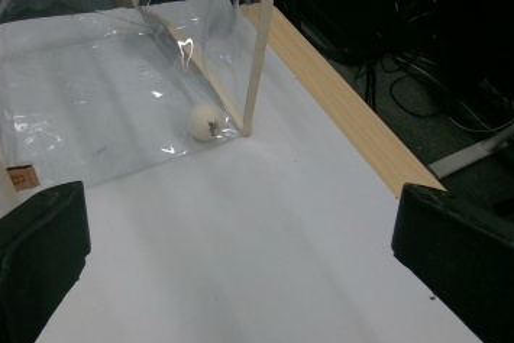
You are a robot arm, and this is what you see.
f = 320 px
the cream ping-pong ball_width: 0.037 m
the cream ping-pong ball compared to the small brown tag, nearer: the small brown tag
